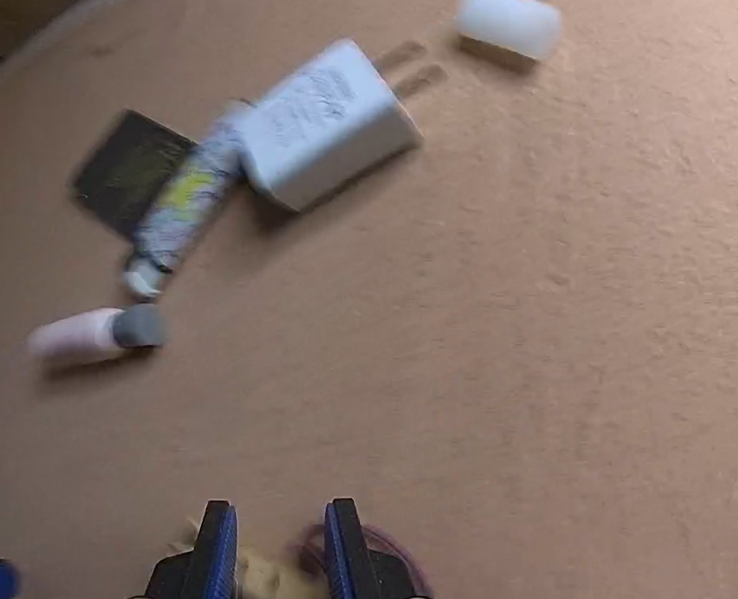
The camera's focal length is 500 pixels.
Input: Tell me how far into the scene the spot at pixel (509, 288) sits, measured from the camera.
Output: 126 millimetres
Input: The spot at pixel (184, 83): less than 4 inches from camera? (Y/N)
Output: N
